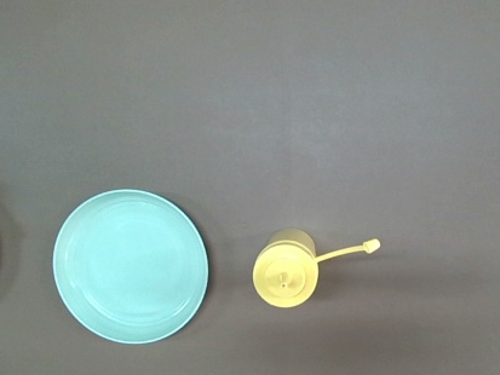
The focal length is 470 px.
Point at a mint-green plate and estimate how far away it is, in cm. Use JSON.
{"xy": [130, 254], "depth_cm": 60.6}
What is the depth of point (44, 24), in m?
0.58
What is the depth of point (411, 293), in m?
0.61
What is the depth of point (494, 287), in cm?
60.9
